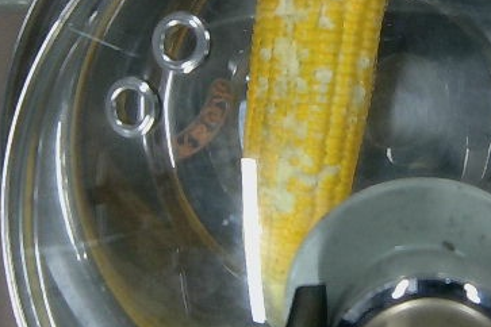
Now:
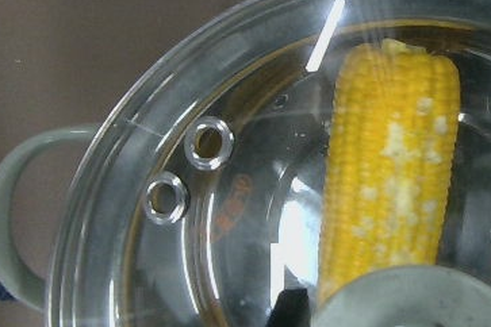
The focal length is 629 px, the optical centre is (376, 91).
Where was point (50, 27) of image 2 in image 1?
out of view
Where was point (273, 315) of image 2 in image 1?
on the gripper
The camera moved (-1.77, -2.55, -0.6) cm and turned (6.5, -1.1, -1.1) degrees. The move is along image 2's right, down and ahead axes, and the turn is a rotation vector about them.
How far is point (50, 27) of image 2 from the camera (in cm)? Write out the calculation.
Same point in image 1: out of view, so can't triangulate
Estimated depth ≈ 34.2 cm
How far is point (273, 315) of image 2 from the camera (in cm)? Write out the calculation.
Same point in image 1: it moves with the camera, so can't triangulate
Estimated depth ≈ 13.9 cm
